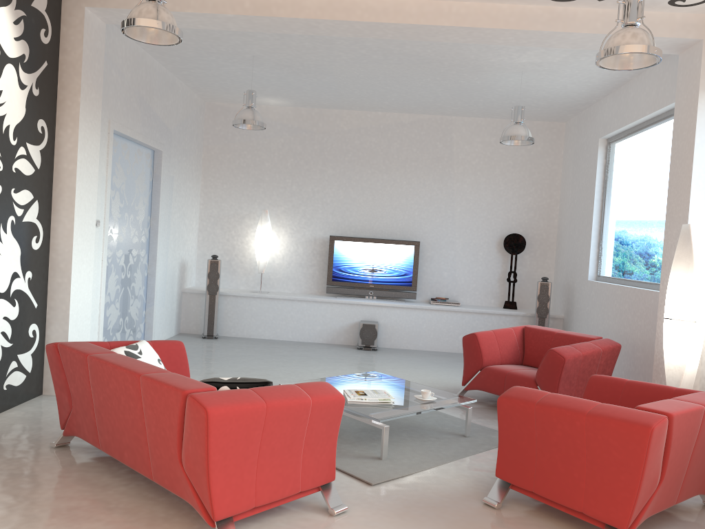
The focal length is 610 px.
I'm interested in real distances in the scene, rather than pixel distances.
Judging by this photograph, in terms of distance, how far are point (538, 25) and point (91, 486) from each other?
4.65m

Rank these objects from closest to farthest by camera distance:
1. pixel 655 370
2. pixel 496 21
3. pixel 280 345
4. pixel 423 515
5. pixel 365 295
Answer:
pixel 423 515, pixel 496 21, pixel 655 370, pixel 280 345, pixel 365 295

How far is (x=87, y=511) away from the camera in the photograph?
10.3 feet

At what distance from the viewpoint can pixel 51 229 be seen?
5195 mm

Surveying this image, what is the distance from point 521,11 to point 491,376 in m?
3.19

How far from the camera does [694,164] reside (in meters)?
4.97

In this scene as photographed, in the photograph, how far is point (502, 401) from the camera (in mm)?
3557

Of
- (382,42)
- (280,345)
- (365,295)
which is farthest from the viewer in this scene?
(365,295)

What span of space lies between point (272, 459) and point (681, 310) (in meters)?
3.31

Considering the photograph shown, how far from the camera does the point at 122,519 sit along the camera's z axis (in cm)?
309

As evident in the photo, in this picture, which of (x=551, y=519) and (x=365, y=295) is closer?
(x=551, y=519)

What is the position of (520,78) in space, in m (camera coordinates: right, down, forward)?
(1.95, -2.15, 7.08)

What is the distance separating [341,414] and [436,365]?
4532 mm

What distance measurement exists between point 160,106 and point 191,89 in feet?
4.15

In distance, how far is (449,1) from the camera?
5.00 meters

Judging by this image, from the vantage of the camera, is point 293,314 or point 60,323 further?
point 293,314

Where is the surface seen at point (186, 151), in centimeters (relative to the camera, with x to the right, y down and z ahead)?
(-235, -160, 868)

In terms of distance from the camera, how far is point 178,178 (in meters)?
8.40

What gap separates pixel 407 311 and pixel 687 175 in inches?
176

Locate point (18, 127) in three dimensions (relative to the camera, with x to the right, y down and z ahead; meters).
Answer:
(-2.54, -1.04, 4.64)

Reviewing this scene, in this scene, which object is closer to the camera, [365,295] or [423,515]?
[423,515]

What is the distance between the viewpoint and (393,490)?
3669 millimetres

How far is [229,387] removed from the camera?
318 centimetres
